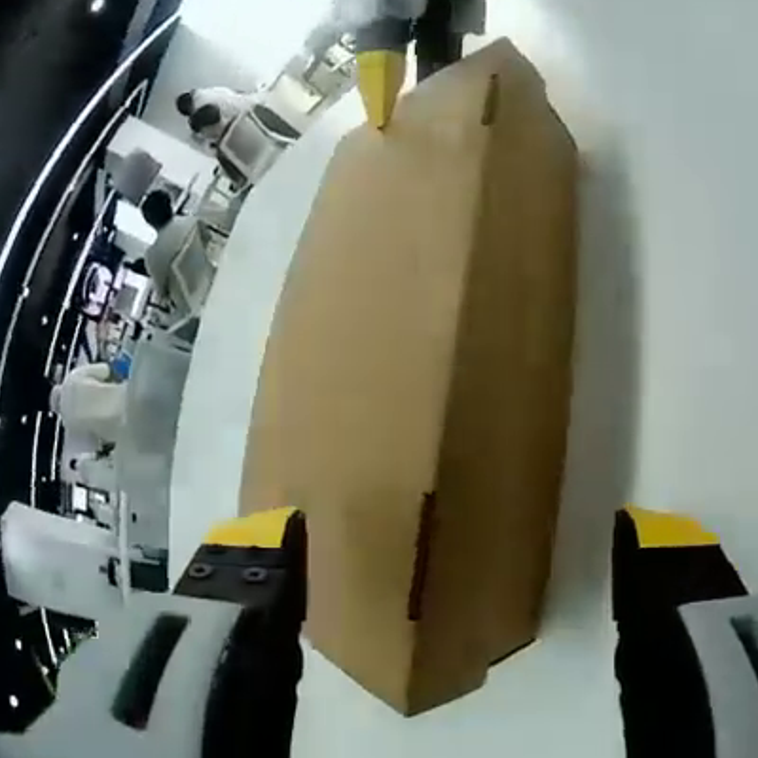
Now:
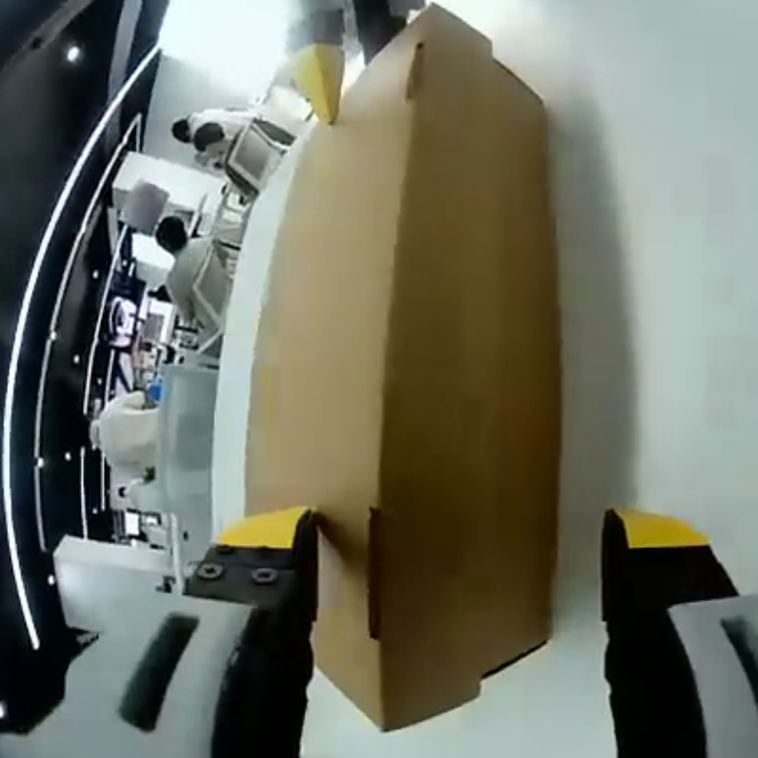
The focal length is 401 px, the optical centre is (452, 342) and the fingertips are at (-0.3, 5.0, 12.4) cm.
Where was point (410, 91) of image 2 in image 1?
[486, 118]
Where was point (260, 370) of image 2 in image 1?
[274, 360]
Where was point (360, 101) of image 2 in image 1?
[417, 114]
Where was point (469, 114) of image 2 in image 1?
[522, 145]
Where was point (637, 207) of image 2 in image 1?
[653, 246]
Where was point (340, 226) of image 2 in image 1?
[389, 231]
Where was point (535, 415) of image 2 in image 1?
[547, 425]
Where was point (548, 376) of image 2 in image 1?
[559, 389]
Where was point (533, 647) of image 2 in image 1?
[525, 643]
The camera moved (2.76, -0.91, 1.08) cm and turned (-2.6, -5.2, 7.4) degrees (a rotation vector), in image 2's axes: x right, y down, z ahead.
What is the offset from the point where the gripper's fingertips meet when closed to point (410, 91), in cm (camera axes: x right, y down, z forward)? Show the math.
Match in image 1: (486, 118)
Lens distortion: too large to triangulate
Depth by eye ≈ 13.5 cm
Right of the camera ≈ -1.7 cm
Down from the camera ≈ -9.9 cm
From the fingertips = (right, down, depth) - fingertips = (-1.7, -9.9, 13.5) - (-0.3, 5.0, 12.4) = (-1.4, -14.9, 1.1) cm
Between the fingers? no
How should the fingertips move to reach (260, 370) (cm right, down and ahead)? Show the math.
Match in image 1: (274, 360)
Lens distortion: too large to triangulate
Depth by eye ≈ 19.6 cm
Right of the camera ≈ -10.3 cm
Down from the camera ≈ 1.5 cm
From the fingertips = (right, down, depth) - fingertips = (-10.3, 1.5, 19.6) - (-0.3, 5.0, 12.4) = (-10.0, -3.5, 7.2) cm
Between the fingers? no
